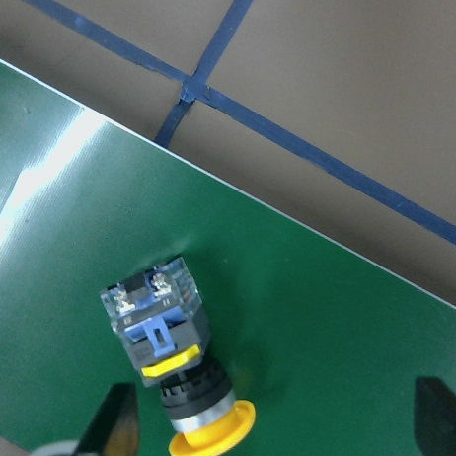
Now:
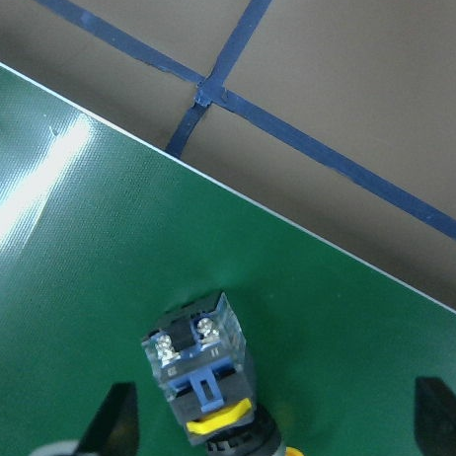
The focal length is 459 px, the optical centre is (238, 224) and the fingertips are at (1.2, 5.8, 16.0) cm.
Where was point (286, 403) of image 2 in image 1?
[239, 359]
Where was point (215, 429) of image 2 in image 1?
[166, 372]
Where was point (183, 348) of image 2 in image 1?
[137, 300]
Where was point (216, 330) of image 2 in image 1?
[168, 283]
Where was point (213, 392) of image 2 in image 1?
[165, 339]
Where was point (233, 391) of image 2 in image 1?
[183, 338]
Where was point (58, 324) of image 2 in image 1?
[31, 286]
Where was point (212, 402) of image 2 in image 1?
[164, 348]
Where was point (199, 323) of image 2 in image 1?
[153, 277]
